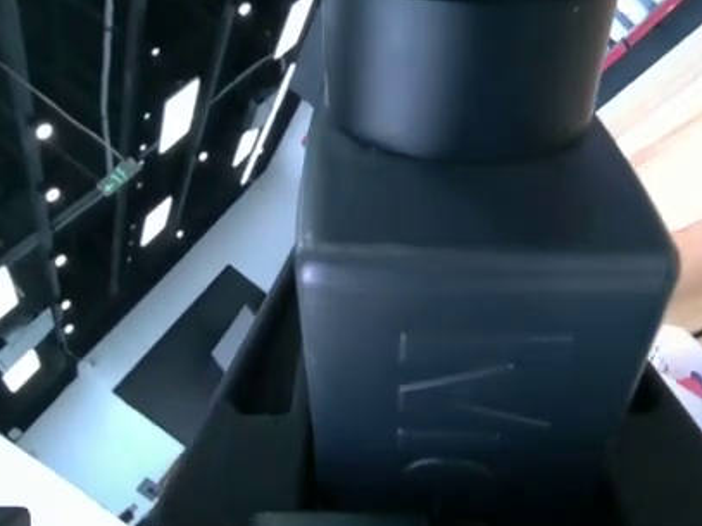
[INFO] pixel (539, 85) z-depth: 6 centimetres
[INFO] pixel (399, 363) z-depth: 6 centimetres
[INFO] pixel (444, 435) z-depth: 7 centimetres
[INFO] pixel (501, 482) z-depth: 7 centimetres
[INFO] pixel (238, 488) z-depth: 7 centimetres
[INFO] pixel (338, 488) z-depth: 7 centimetres
